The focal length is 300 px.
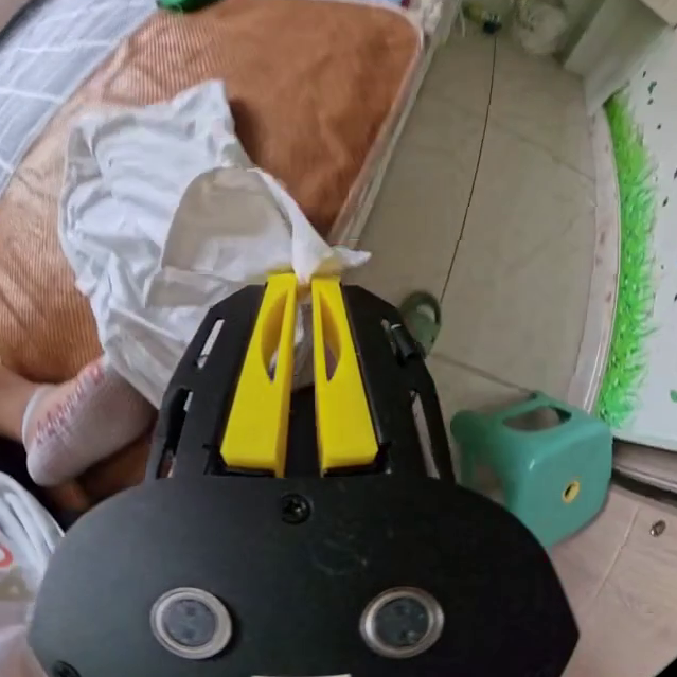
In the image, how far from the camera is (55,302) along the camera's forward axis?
1.245 feet

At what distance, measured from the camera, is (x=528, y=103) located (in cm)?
114.1

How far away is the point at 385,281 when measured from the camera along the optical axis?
1077 mm

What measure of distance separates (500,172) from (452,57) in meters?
0.81

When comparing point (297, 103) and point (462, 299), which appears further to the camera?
point (462, 299)

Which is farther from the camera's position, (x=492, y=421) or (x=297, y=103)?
(x=492, y=421)

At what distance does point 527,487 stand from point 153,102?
1294 millimetres

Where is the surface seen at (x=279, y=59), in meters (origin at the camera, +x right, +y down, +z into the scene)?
(-0.116, -0.567, 0.431)

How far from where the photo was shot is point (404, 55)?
0.45m

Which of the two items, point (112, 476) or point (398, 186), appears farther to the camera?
point (398, 186)

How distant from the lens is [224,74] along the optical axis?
42.7cm

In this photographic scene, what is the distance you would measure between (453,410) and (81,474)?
3.669 ft

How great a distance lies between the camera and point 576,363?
109.2cm

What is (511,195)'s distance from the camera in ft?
3.62

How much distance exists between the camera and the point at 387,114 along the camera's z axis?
431 mm

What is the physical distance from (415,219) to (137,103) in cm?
100.4

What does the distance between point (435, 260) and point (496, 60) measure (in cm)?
146.2

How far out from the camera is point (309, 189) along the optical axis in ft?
1.33

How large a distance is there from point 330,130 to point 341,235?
0.19 metres

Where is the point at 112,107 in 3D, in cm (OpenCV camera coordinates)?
(-51.5, -50.1, 41.4)

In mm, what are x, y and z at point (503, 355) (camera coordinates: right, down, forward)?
(649, 85, 1089)
